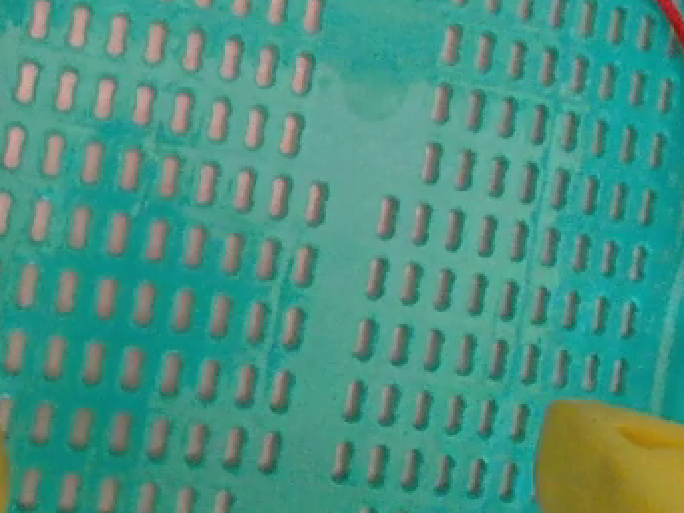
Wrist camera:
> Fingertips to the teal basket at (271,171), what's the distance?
3.9 in
